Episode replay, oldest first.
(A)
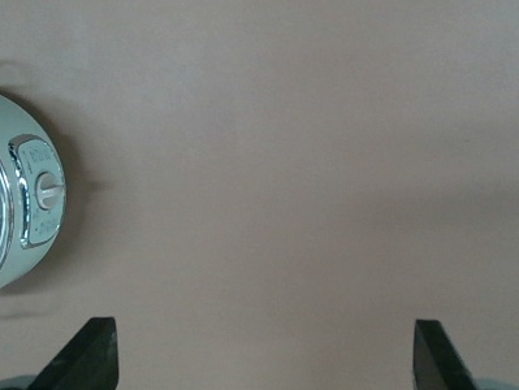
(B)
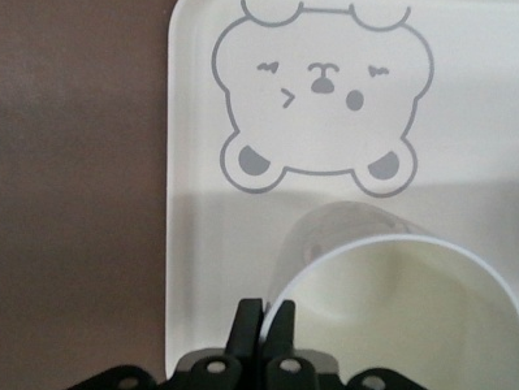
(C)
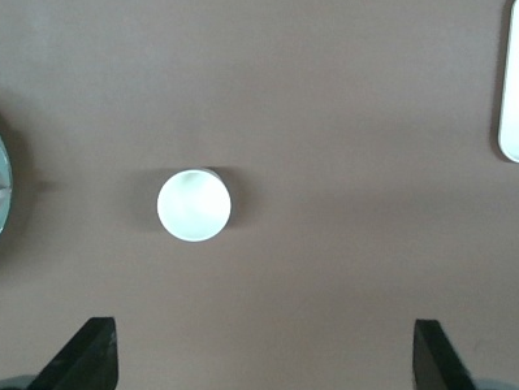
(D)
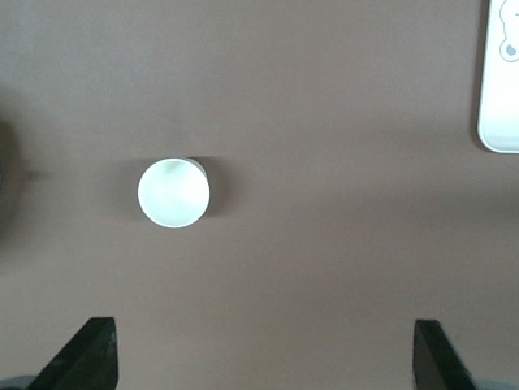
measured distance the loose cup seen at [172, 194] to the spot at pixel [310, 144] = 0.185 meters
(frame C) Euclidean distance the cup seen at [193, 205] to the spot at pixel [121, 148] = 0.132 meters
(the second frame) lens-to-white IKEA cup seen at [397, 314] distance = 0.218 meters
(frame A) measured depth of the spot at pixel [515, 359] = 0.654 meters
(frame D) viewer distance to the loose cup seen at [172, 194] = 0.563 meters
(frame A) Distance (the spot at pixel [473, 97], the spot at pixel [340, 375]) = 0.395 meters
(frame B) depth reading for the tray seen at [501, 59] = 0.224 meters
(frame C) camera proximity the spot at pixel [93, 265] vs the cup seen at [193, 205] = The cup seen at [193, 205]
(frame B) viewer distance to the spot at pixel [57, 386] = 0.273 meters
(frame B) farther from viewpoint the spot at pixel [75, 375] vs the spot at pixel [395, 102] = The spot at pixel [75, 375]
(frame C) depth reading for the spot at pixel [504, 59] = 0.602 meters
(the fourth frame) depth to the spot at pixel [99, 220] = 0.651 meters
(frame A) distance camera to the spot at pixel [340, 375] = 0.673 meters
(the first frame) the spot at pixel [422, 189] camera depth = 0.620 meters
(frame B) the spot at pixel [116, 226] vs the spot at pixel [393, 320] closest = The spot at pixel [393, 320]
